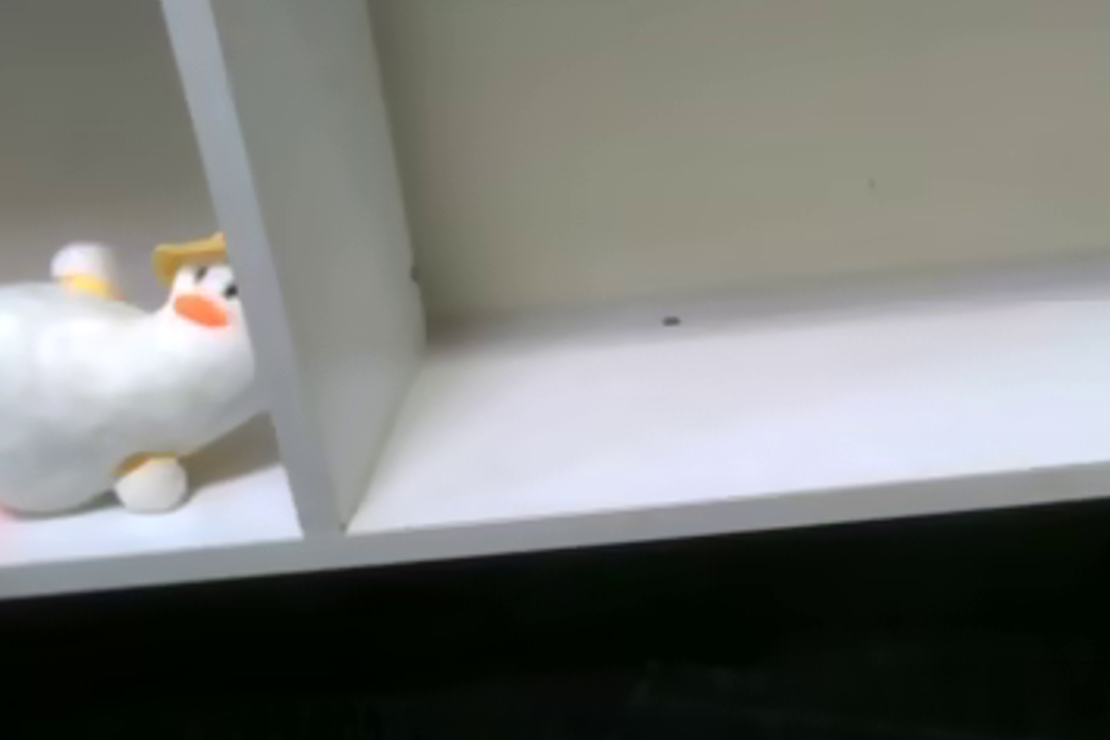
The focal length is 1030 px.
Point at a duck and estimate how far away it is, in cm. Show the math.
Location: (86, 387)
Endpoints: (13, 286), (33, 513)
Span in the image = √((33 − 13)² + (513 − 286)²) = 228 px
True span ≈ 7.4 cm
Depth = focal length × true span ÷ span in the image = 1030 × 7.4 ÷ 228 = 33.4 cm
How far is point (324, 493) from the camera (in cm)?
30.7
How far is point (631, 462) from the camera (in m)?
0.335
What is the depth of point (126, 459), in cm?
32.9
